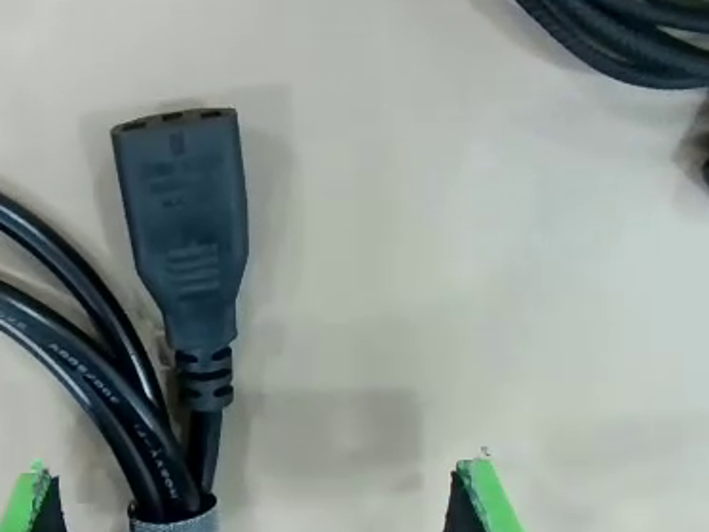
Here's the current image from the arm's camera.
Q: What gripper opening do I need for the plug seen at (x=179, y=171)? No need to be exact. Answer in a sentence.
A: The plug seen at (x=179, y=171) measures 20 mm across.
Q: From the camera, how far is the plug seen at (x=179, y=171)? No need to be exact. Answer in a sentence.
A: The distance between the camera and the plug seen at (x=179, y=171) comes out to 120 mm.
